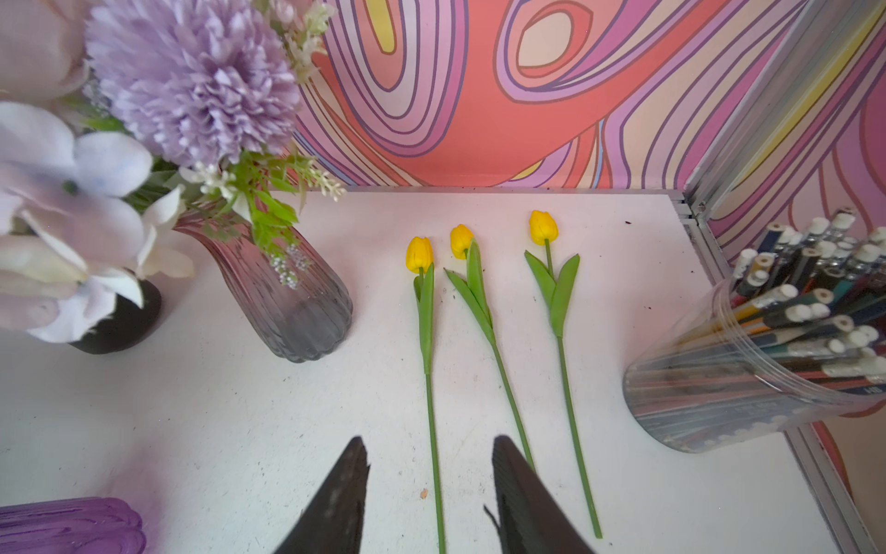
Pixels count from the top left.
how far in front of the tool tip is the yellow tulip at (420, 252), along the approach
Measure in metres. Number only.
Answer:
0.310
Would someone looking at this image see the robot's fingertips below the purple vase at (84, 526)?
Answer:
no
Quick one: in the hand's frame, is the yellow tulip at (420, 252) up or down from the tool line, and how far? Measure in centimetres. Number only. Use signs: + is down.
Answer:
6.6
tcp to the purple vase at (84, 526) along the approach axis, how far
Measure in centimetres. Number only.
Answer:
7.0
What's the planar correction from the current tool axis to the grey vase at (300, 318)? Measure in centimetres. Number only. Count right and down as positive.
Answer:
[-12.9, 8.4]
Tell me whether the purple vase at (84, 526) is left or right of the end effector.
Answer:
left
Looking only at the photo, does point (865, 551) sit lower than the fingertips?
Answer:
yes
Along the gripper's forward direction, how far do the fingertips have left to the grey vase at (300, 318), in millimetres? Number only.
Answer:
194
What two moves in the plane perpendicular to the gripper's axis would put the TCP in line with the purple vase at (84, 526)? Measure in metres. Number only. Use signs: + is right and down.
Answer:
[-0.269, 0.183]
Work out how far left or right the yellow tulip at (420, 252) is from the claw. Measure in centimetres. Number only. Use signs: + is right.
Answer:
-1.4
